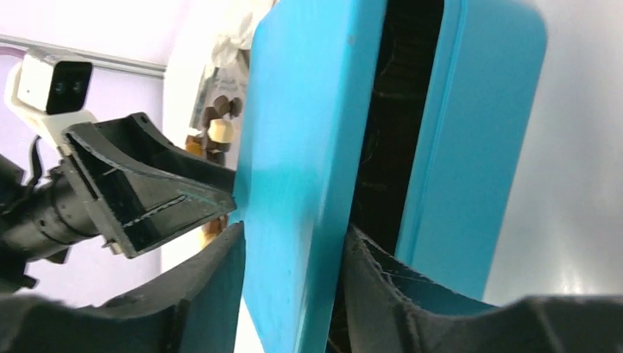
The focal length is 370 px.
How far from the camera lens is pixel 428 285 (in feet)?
0.280

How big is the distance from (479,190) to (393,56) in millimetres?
69

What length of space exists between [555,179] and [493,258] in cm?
4.5

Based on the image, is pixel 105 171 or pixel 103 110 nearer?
pixel 105 171

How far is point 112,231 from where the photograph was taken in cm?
25.4

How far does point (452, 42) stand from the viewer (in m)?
0.136

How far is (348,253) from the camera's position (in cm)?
12.6

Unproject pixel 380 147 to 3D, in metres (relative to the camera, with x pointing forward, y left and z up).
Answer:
(0.175, -0.031, 0.013)

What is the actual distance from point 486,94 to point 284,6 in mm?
114

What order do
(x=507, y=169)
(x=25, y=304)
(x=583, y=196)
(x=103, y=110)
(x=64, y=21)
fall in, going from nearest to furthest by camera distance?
(x=25, y=304)
(x=583, y=196)
(x=507, y=169)
(x=64, y=21)
(x=103, y=110)

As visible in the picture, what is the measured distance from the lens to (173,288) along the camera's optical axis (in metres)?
0.080

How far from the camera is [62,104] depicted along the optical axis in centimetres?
26.4

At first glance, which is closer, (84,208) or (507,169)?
(507,169)

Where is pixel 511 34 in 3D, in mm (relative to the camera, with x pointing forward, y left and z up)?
(150, -78, 55)

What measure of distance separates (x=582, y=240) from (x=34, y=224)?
35.0cm

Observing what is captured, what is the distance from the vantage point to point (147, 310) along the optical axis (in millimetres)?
62

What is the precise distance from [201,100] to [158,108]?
1.426 feet

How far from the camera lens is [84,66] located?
276 mm

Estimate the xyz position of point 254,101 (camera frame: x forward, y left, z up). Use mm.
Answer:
(258, 40, 52)

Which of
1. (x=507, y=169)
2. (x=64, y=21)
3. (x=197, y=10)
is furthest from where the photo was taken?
(x=64, y=21)

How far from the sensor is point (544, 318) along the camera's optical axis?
3.4 cm

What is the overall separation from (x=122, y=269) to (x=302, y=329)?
88.7 cm

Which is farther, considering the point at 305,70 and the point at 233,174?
the point at 233,174
